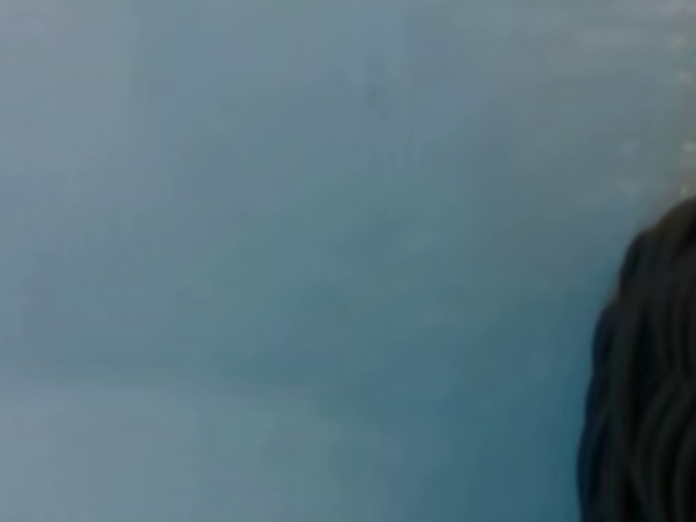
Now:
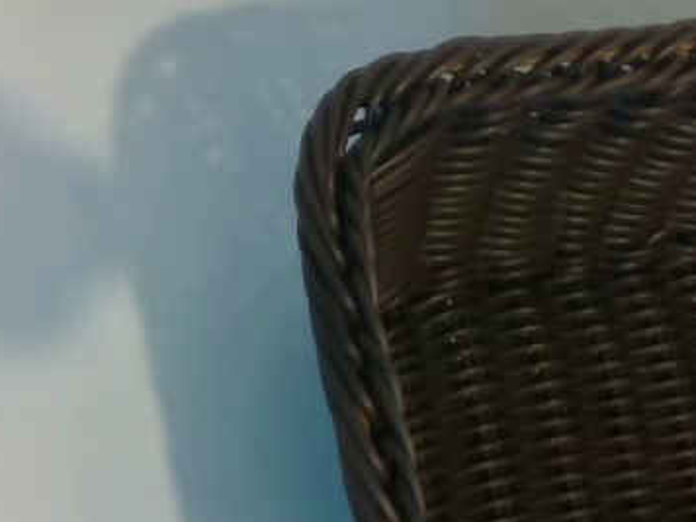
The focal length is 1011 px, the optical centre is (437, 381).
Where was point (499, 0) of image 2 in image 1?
out of view
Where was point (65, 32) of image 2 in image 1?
out of view
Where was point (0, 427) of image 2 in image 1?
out of view
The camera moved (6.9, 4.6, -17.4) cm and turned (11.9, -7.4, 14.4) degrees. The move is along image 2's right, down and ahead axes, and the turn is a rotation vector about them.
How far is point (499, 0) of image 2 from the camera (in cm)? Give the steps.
In image 1: out of view, so can't triangulate
Depth ~ 28.7 cm
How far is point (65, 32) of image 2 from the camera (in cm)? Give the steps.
In image 1: out of view, so can't triangulate
Depth ~ 25.2 cm
